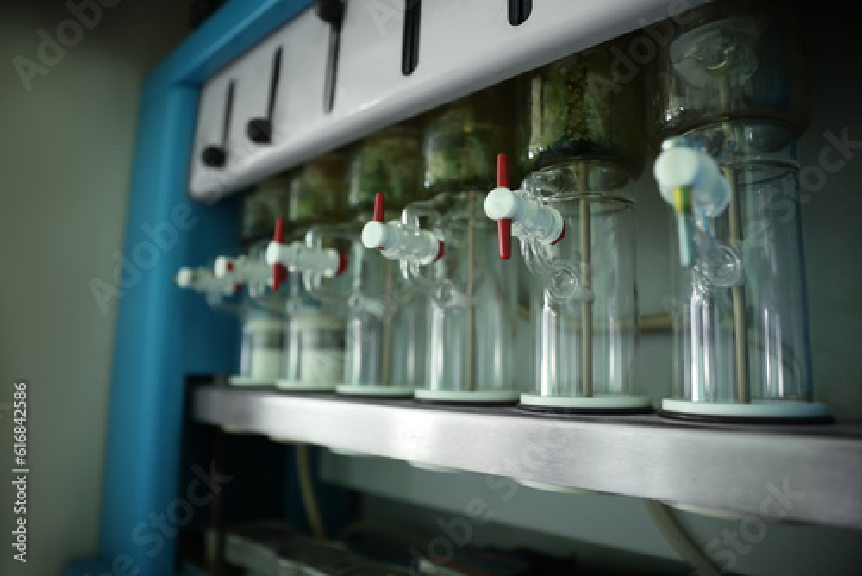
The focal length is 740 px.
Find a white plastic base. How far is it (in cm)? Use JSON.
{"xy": [749, 409], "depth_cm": 27.5}
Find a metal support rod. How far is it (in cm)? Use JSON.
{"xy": [737, 292], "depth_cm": 30.1}
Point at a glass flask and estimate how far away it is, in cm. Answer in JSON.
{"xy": [578, 231], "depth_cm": 36.0}
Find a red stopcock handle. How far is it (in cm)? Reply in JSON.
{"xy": [507, 221], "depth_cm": 31.0}
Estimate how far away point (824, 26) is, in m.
0.37
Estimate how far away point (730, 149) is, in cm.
31.8
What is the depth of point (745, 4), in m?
0.31
